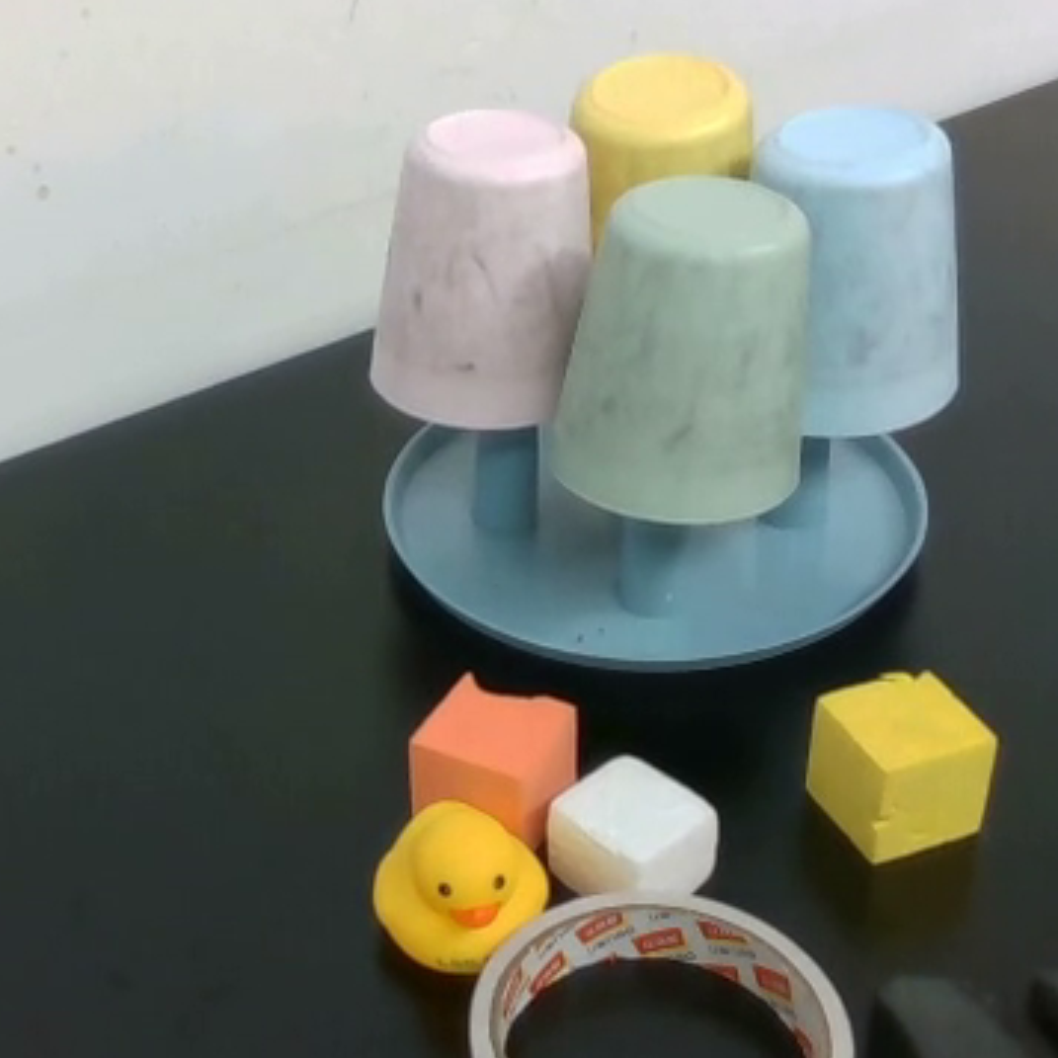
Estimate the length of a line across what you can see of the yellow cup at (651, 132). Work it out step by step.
True size ≈ 6.1 cm
Edge pixels: (590, 162), (745, 89)
Size in pixels = √((745 − 590)² + (162 − 89)²) = 171 px
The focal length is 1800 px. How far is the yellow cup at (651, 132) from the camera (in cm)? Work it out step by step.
Distance from the camera = focal length × true size ÷ size in pixels = 1800 × 6.1 ÷ 171 = 64.2 cm
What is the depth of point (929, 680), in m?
0.523
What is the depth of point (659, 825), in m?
0.490
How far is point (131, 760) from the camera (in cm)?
57.1
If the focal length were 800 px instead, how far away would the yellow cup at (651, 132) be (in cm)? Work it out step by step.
Distance from the camera = focal length × true size ÷ size in pixels = 800 × 6.1 ÷ 171 = 28.5 cm
